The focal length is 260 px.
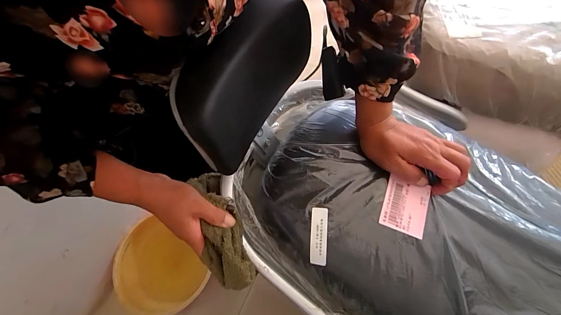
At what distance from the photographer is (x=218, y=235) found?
0.337 meters

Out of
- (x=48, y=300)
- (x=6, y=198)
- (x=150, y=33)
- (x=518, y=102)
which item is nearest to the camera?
(x=150, y=33)

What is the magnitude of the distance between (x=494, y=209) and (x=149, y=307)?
3.488 ft

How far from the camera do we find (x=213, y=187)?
1.386 feet

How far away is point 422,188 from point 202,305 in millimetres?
1180

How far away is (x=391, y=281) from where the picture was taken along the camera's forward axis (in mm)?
314

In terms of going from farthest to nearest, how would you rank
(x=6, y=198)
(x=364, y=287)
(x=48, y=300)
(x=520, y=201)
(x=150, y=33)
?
1. (x=48, y=300)
2. (x=6, y=198)
3. (x=520, y=201)
4. (x=364, y=287)
5. (x=150, y=33)

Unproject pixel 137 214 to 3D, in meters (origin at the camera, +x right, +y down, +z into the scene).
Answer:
(-0.578, 0.231, 1.052)

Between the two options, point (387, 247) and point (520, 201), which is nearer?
point (387, 247)

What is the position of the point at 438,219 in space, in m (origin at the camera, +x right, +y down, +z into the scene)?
(0.205, 0.081, 0.337)

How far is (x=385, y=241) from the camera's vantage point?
0.324 m

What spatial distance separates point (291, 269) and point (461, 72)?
44.5 centimetres

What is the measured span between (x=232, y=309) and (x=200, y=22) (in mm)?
1331

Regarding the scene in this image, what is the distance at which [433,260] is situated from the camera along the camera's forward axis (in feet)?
1.052

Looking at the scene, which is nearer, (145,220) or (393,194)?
(393,194)

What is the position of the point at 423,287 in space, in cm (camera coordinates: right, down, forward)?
(17.3, 15.7, 31.3)

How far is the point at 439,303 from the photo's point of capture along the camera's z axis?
31.1cm

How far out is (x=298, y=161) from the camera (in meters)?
0.364

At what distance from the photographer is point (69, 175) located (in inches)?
10.72

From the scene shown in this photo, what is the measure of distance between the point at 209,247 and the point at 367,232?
0.676 ft

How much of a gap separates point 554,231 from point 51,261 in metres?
1.156

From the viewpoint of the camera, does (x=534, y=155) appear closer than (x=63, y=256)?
Yes

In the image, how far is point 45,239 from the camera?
0.748m
